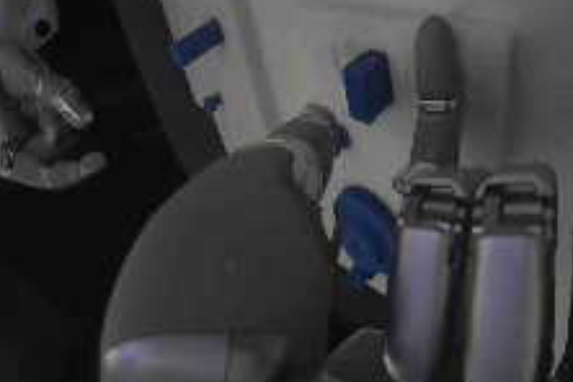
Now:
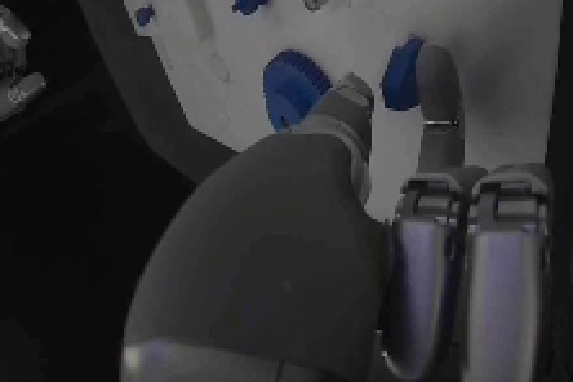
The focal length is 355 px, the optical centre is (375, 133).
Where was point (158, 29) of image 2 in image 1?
[224, 115]
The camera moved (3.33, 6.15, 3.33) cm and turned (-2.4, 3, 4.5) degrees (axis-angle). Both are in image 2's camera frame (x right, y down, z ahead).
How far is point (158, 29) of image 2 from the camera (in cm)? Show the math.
Same point in image 1: (224, 115)
Lens distortion: too large to triangulate
Depth ≈ 28.6 cm
